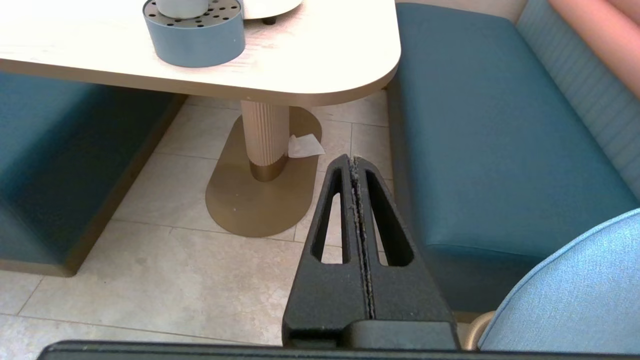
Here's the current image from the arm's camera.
- Could you tell me how far apart the floor tiles at (149, 250) and the surface at (233, 112) really are?
- Close to 685 millimetres.
- Is the surface at (233, 112) or the surface at (243, 307) the nearer one?
- Should be the surface at (243, 307).
- Camera distance of the floor tiles at (149, 250)?
- Roughly 990 millimetres from the viewpoint.
- Next, the distance between the surface at (243, 307) and the surface at (153, 232).
- approx 391 millimetres
- I'd like to know which is nearer the camera: the surface at (350, 115) or the surface at (206, 278).
- The closer one is the surface at (206, 278).
- Tell me the distance from the camera to the surface at (555, 19).
- Approximately 1035 millimetres.
